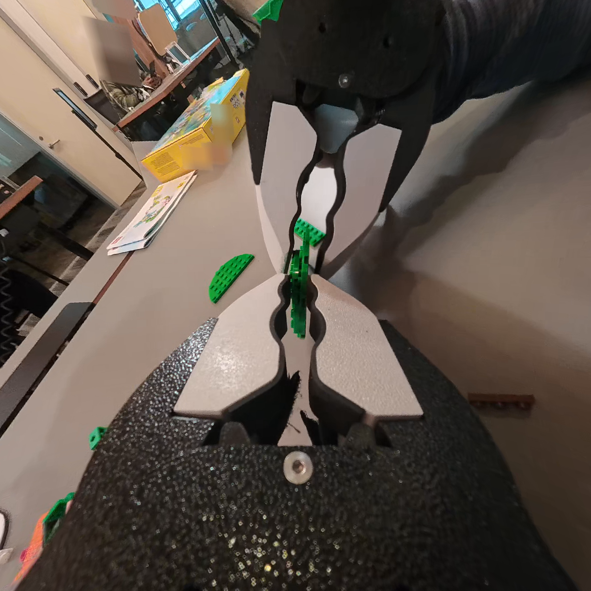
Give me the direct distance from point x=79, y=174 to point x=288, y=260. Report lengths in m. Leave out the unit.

4.324

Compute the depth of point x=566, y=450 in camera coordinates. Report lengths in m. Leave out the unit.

0.099

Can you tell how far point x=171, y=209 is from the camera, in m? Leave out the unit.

0.456

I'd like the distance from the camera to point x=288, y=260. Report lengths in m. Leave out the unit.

0.149

